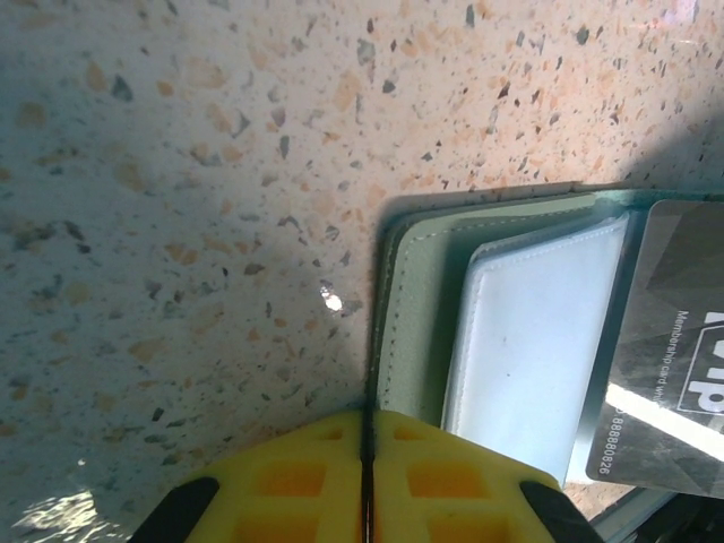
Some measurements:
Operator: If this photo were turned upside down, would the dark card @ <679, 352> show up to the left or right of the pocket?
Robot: left
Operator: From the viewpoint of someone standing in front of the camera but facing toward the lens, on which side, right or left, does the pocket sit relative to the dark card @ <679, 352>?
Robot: right
